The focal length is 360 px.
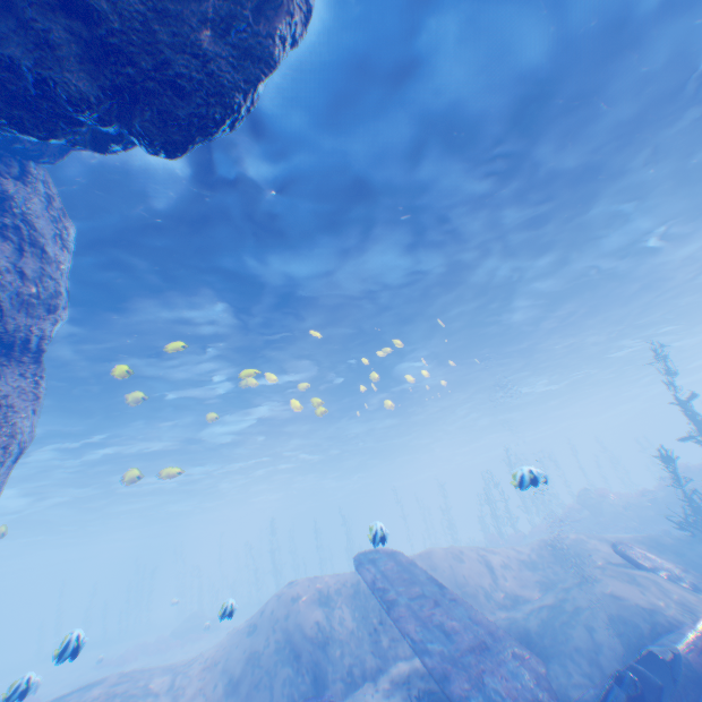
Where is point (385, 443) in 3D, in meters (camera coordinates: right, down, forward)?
(4.00, 10.60, 41.63)

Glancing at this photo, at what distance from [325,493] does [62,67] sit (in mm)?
74155

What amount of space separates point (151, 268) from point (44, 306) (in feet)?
13.3

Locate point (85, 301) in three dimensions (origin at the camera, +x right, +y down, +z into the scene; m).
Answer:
(-8.41, -1.56, 11.54)

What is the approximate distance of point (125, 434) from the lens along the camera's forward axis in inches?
863

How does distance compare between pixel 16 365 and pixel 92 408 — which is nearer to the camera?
pixel 16 365

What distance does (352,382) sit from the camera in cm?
2266

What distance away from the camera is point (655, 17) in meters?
7.79

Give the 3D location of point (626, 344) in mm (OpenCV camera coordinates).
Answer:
(21937, -493, 28640)

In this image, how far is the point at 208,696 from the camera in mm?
10246

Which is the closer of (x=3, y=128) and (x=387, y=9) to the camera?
(x=3, y=128)

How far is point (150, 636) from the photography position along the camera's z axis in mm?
36733

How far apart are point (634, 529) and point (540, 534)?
294 inches

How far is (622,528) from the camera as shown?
21.1 metres

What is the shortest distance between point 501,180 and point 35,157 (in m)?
11.2

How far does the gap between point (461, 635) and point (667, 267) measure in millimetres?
19970

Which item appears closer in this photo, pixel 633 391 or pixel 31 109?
pixel 31 109

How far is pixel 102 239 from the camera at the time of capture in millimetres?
9671

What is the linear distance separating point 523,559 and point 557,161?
44.9ft

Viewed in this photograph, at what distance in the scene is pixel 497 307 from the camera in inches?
713

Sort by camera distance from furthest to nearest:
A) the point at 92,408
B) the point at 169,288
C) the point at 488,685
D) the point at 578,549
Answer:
the point at 92,408 → the point at 578,549 → the point at 169,288 → the point at 488,685

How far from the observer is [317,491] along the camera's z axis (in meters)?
67.0

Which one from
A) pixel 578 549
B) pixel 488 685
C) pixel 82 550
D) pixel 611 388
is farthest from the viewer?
pixel 82 550
